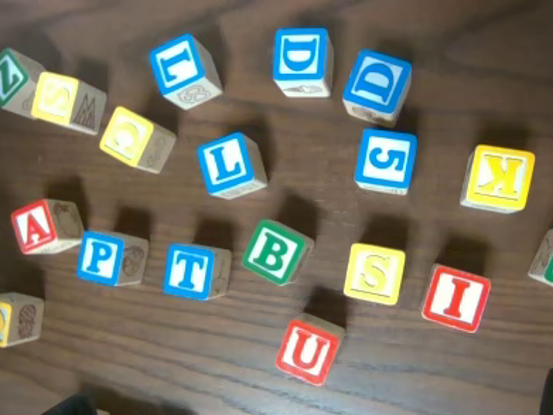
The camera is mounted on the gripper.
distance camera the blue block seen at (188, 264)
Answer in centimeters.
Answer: About 27.6 centimeters
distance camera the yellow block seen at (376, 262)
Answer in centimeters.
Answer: About 25.3 centimeters
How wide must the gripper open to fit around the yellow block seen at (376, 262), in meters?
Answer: About 0.029 meters
